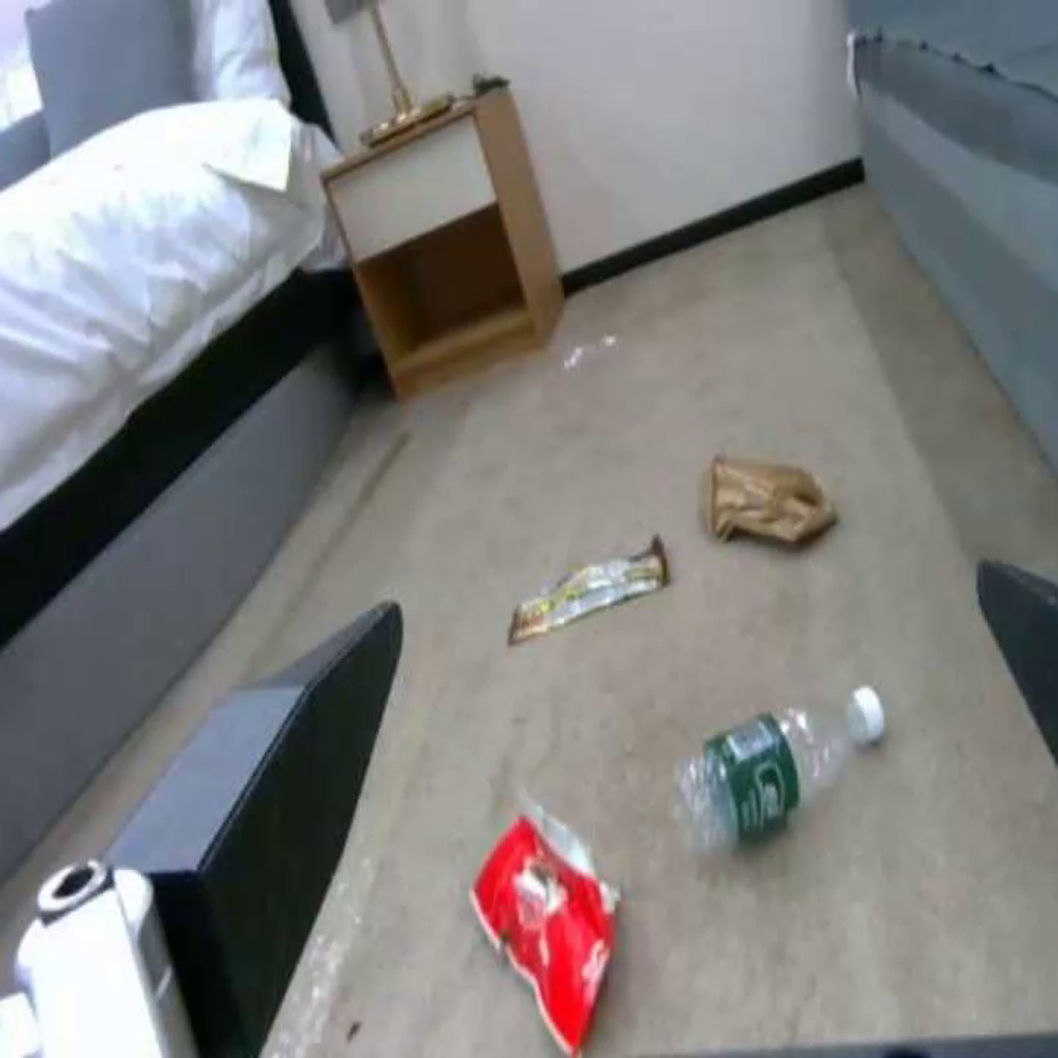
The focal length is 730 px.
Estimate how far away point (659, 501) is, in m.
1.009
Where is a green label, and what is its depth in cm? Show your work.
Location: (754, 751)
Opposite edges: (729, 788), (794, 763)
Apparent span = sqrt((794 - 729)^2 + (788 - 763)^2) = 70 px
Actual span ≈ 5.1 cm
Depth = focal length * actual span / apparent span = 730 * 5.1 / 70 = 53.2 cm
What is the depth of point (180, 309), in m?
1.175
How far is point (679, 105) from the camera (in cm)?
179.9
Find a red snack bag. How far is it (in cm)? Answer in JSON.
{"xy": [544, 905], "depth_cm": 53.2}
